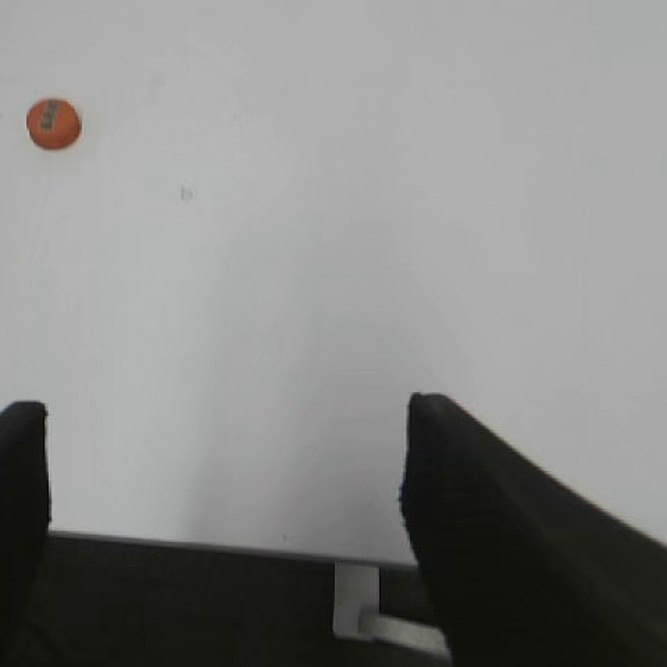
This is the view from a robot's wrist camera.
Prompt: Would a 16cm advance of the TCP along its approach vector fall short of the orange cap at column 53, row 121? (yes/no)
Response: Yes.

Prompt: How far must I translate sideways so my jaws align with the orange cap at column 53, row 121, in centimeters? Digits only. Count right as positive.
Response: -9.2

